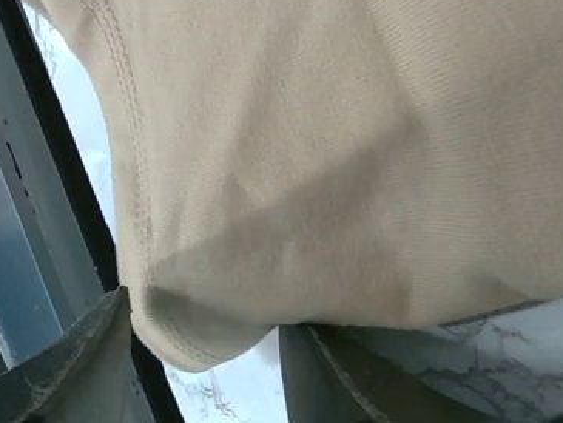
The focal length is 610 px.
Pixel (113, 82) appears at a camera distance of 15.3 cm.
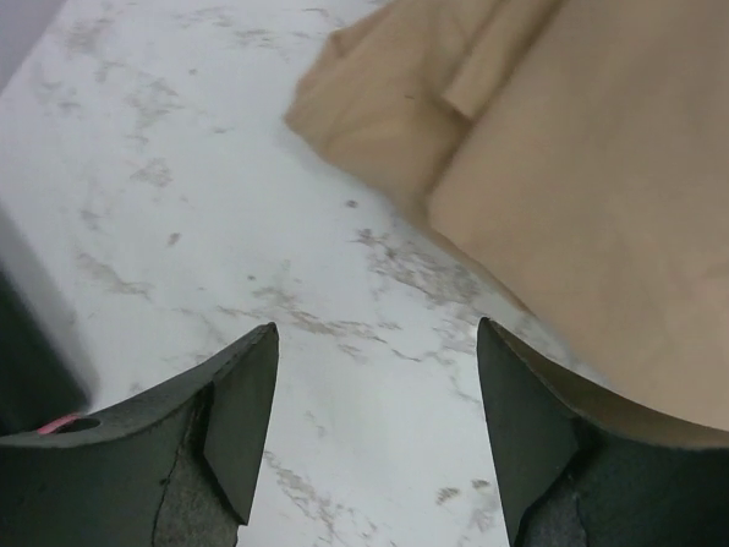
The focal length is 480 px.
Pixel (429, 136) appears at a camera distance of 23.3 cm.
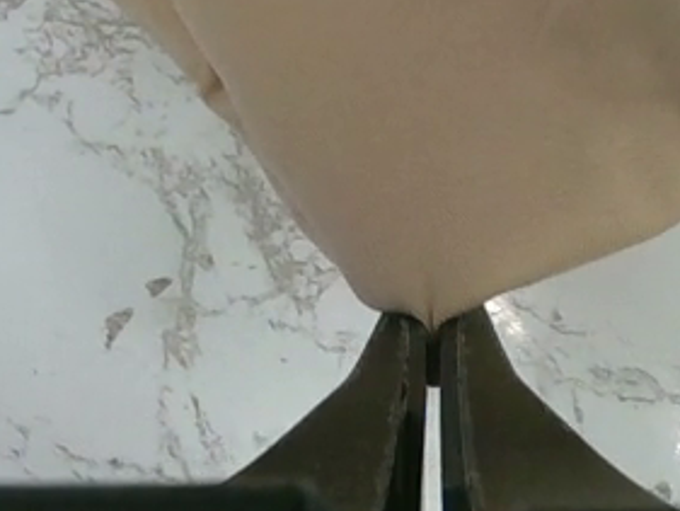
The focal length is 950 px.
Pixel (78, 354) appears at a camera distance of 33.3 cm.
